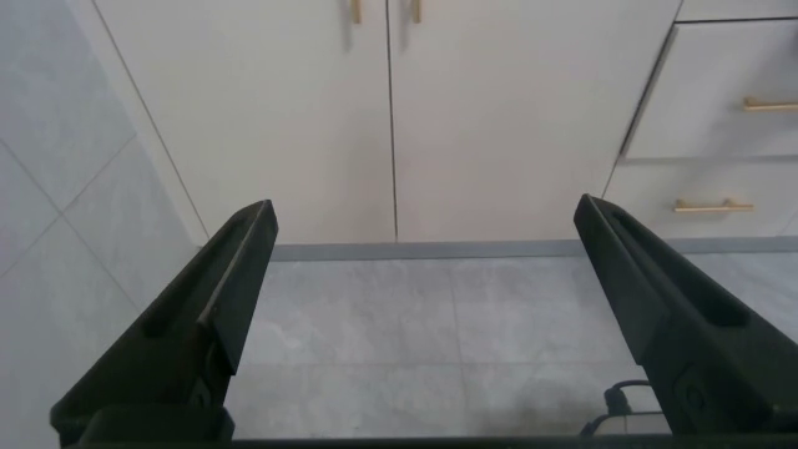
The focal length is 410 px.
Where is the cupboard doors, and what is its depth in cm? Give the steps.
Pixel: (500, 112)
Edges: (393, 120), (629, 120)
Size in pixels = 629 - 393 = 236 px
Actual size: about 40.8 cm
Distance from the camera = focal length * actual size / size in pixels = 410 * 40.8 / 236 = 70.9 cm
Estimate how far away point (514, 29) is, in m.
0.590
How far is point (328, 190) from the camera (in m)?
0.802
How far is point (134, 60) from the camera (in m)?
0.618
